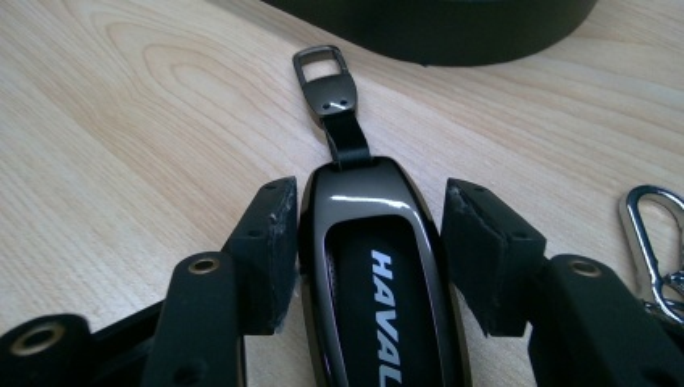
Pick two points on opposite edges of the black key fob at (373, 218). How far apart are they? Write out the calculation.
Real size ≈ 3.1 cm
Endpoints: (300, 232), (426, 209)
Size in pixels = √((426 − 300)² + (232 − 209)²) = 128 px
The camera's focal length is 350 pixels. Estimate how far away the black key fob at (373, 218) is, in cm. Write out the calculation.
Depth = focal length × real size ÷ size in pixels = 350 × 3.1 ÷ 128 = 8.5 cm
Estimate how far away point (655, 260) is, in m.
0.104
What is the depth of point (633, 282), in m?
0.105
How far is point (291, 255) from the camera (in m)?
0.086
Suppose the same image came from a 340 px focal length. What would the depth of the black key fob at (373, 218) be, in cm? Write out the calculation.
Depth = focal length × real size ÷ size in pixels = 340 × 3.1 ÷ 128 = 8.2 cm
